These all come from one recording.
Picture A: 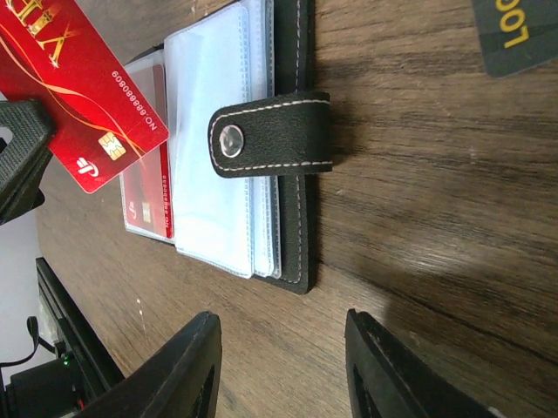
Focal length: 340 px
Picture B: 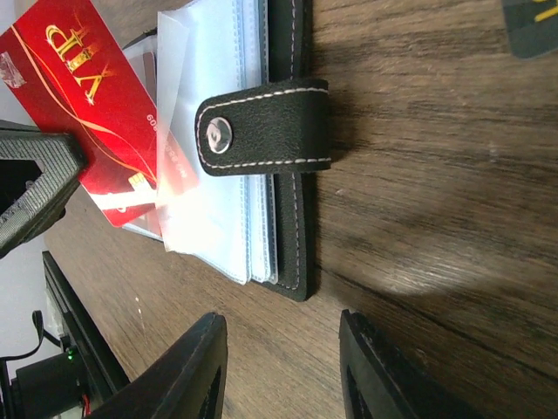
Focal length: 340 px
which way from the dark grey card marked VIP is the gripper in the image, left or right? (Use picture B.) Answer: left
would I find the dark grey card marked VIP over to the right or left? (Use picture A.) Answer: right
